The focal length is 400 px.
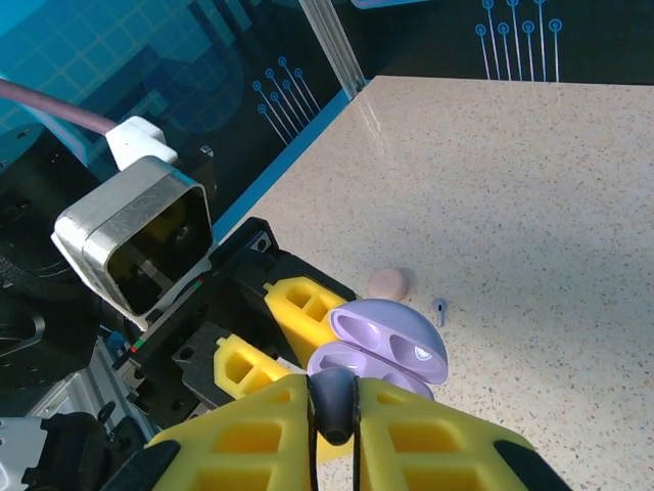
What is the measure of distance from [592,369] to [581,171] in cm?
24.8

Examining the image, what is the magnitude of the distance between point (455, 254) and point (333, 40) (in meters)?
0.565

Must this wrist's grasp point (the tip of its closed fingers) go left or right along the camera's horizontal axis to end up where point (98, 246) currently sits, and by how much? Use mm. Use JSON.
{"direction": "left", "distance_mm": 68}

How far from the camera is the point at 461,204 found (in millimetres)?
532

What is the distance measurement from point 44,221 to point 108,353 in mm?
590

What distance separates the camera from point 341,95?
897 millimetres

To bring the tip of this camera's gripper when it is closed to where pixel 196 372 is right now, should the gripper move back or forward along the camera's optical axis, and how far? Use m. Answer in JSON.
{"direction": "forward", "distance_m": 0.056}

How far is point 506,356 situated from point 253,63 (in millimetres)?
660

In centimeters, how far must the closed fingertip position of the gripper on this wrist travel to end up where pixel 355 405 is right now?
1.6

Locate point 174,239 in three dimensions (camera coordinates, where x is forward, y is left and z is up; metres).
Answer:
(0.139, 0.054, 0.003)

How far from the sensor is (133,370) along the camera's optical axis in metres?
0.160

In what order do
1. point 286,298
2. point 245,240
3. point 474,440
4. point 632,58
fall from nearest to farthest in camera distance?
point 474,440 → point 286,298 → point 245,240 → point 632,58

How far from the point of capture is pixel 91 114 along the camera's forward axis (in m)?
0.161

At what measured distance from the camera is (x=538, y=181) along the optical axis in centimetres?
49.7

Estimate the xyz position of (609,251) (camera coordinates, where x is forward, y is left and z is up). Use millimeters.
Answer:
(406, -288, -2)

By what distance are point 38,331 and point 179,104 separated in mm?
564

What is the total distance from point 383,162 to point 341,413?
1.998 feet

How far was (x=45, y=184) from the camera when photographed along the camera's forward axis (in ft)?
0.589

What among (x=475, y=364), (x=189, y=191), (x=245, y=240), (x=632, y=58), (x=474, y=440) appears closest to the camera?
(x=474, y=440)

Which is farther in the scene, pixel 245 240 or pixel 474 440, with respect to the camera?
pixel 245 240

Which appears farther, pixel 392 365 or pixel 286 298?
pixel 286 298

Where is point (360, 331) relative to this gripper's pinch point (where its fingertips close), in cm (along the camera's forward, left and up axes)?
(5.7, -1.0, 0.4)

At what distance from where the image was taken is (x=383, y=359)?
0.483 ft

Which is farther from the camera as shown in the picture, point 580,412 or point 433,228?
point 433,228

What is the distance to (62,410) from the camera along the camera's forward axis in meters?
0.647

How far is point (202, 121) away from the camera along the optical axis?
72.5 cm

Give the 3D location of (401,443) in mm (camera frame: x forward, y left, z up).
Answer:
(70, -13, -34)
